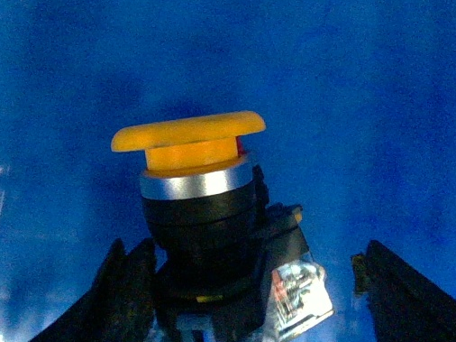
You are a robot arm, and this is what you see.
In this camera frame, is the push-button switch at x=199, y=210 above or below where the gripper is pointing, i.e. should it move up or down? -> The gripper, to aim squarely at the push-button switch at x=199, y=210, must move in the image up.
Which side of the fingers is the push-button switch at x=199, y=210 on, and how far over? -> Centering the tool tip on the push-button switch at x=199, y=210 calls for a sideways translation of 1.6 centimeters left.
